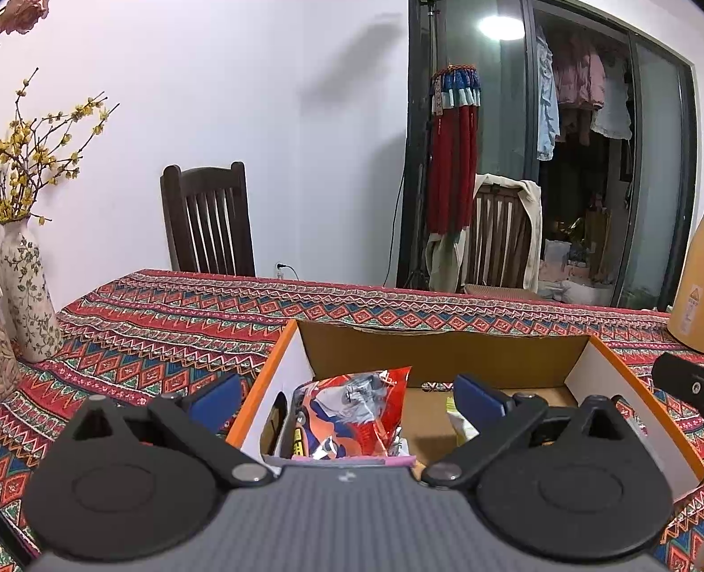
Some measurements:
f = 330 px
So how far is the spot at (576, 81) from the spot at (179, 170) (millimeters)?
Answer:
2958 millimeters
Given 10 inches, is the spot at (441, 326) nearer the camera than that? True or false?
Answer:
false
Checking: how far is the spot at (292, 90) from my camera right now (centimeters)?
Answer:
147.0 centimeters
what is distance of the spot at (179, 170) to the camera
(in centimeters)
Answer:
70.2 centimeters
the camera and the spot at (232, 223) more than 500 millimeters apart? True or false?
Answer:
true
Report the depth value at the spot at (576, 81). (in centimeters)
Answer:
191.1 centimeters
